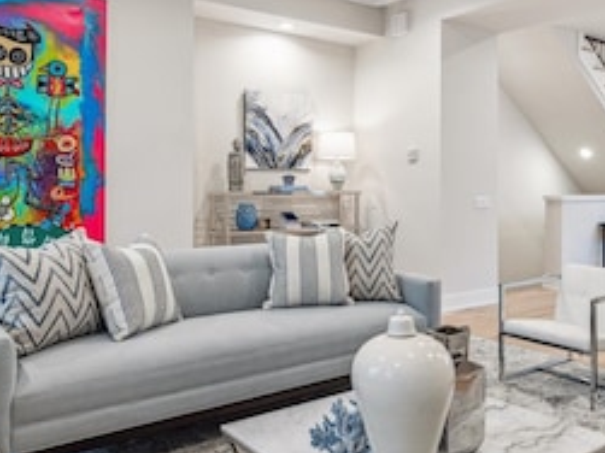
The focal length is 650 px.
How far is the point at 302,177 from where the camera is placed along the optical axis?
6435 mm

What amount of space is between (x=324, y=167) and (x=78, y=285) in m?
3.87

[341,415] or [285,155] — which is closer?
[341,415]

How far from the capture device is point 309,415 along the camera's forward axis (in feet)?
7.16

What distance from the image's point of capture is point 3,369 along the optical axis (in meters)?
2.53

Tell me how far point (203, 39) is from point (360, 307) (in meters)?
3.40

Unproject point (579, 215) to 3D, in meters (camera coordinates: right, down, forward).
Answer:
(3.22, -0.13, 7.16)

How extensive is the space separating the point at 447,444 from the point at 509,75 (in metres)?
6.85

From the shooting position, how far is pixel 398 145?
6.13 metres

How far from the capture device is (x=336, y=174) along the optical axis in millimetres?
6303

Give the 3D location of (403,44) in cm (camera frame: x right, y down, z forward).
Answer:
(100, -175, 610)

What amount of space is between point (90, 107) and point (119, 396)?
277 cm

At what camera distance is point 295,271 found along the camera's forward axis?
140 inches

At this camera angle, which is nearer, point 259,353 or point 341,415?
point 341,415

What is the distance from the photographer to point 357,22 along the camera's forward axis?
6163 mm

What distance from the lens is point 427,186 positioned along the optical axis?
5.80 meters

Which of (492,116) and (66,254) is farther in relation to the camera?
(492,116)

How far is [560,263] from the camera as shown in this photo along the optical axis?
23.1 ft

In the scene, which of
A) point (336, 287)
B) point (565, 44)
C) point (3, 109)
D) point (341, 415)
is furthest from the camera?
point (565, 44)

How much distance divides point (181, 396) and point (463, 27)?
440cm

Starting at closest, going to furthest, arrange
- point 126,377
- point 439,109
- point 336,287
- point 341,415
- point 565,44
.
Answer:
point 341,415, point 126,377, point 336,287, point 439,109, point 565,44

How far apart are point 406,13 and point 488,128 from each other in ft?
4.42

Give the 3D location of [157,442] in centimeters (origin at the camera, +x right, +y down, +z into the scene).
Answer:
(-61, 95, 303)
